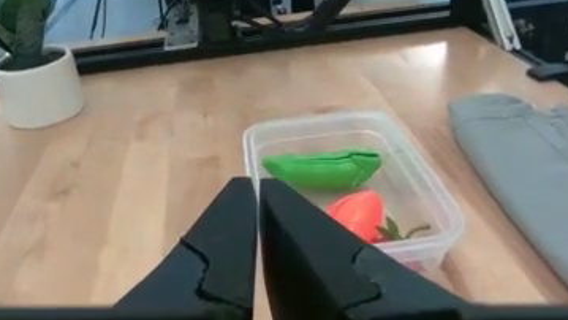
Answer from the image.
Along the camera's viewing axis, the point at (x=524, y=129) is 47 centimetres out.
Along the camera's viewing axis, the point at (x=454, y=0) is 75 centimetres out.
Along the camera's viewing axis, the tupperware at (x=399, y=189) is 40 centimetres out.
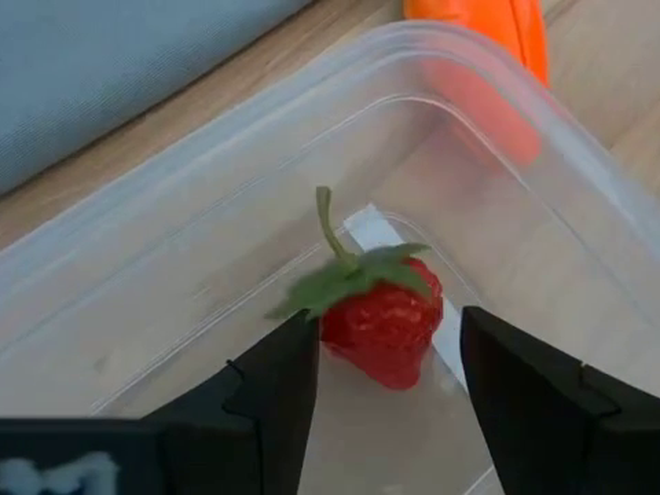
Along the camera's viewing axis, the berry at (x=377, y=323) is 10 centimetres out.
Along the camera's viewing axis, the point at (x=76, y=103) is 13 centimetres out.
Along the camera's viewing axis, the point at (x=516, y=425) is 8 centimetres out.
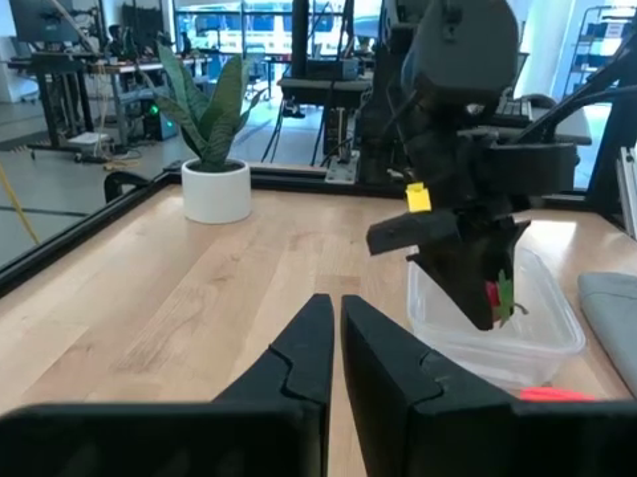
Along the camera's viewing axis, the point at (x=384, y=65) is 62 centimetres out.
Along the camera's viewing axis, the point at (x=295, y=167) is 82 centimetres out.
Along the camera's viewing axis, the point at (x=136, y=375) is 32 centimetres out.
